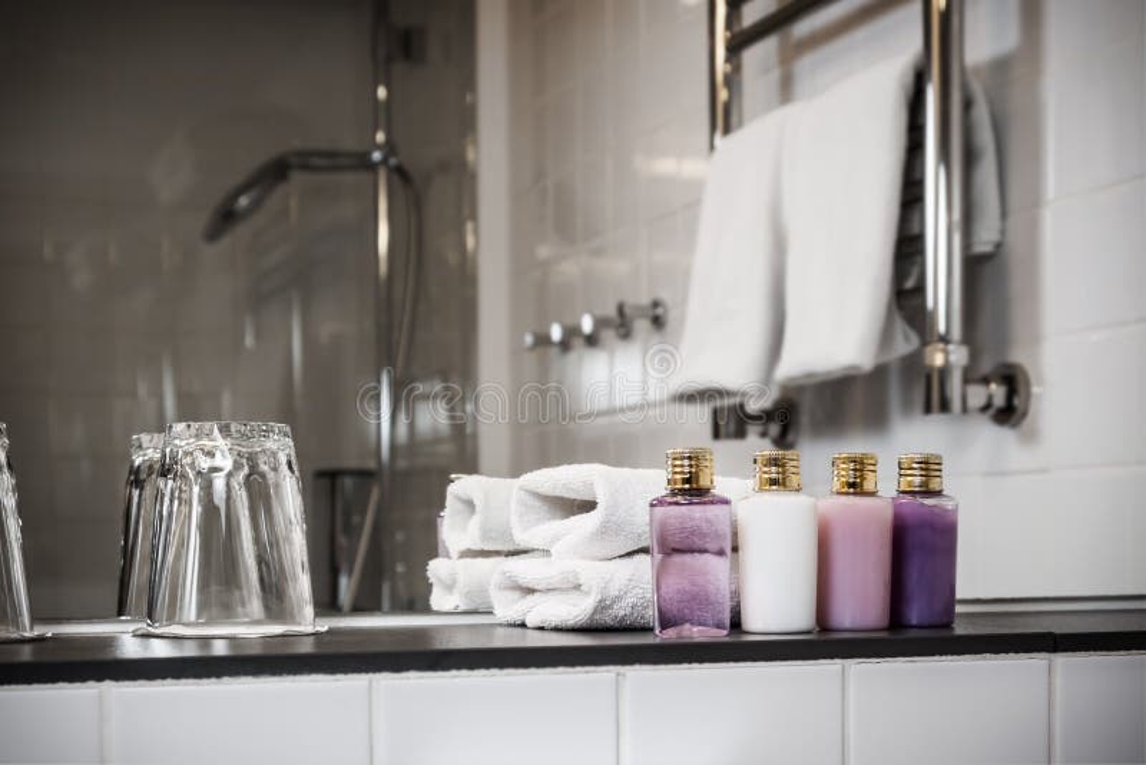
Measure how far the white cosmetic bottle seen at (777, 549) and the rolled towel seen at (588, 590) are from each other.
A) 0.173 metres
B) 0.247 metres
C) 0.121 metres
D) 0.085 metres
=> D
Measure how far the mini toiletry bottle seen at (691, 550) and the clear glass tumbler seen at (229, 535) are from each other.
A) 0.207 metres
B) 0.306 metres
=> A
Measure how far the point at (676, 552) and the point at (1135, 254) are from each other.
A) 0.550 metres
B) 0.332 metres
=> B
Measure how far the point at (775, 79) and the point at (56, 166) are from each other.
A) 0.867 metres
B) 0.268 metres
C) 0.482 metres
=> C
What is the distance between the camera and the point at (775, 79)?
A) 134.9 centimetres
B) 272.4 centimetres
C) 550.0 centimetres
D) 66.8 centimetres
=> A
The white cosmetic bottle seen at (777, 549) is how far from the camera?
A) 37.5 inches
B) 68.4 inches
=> A
